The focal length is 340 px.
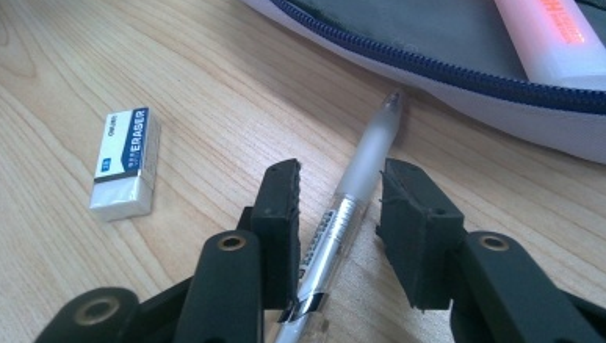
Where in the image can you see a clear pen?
(368, 157)

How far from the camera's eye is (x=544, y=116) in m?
0.098

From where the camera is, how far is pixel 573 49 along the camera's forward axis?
112 millimetres

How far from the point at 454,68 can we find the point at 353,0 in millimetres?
87

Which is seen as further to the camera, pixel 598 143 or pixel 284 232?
pixel 598 143

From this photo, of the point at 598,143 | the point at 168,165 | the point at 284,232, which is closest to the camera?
the point at 284,232

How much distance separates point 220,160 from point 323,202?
0.147 ft

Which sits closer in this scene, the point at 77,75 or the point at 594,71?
the point at 594,71

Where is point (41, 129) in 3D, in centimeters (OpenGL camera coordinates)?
(-11.6, 1.9, -15.4)

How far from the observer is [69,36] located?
189mm

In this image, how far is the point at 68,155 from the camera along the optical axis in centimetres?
14.4

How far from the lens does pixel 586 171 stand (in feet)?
0.378

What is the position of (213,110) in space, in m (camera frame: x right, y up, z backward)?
(-0.039, 0.027, -0.149)

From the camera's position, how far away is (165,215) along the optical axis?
0.408ft

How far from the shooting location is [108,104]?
157mm

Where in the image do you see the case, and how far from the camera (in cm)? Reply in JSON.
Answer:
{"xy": [530, 124], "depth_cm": 10.5}

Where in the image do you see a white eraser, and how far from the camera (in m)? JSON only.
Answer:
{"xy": [124, 163], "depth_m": 0.124}

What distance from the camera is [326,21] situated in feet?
0.483

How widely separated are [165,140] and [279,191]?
8.3 cm

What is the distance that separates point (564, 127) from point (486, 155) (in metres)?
0.027
